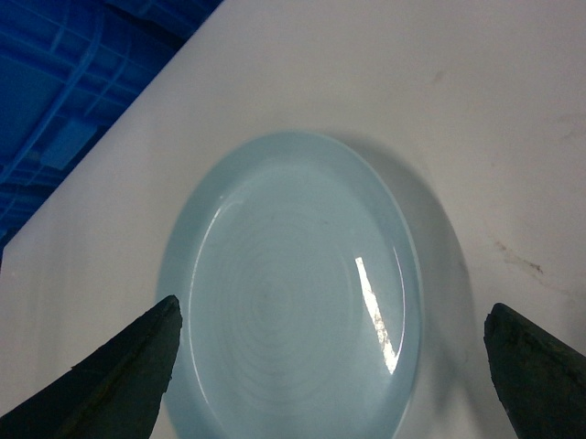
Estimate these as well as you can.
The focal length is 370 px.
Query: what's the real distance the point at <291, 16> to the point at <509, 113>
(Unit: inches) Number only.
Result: 6.7
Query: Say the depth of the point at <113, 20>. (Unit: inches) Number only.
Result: 13.3
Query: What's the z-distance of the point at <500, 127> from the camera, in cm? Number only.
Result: 15.0
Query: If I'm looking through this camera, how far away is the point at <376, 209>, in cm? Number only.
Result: 17.6
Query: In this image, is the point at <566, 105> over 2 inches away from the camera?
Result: yes
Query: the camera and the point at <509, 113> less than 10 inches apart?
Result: yes
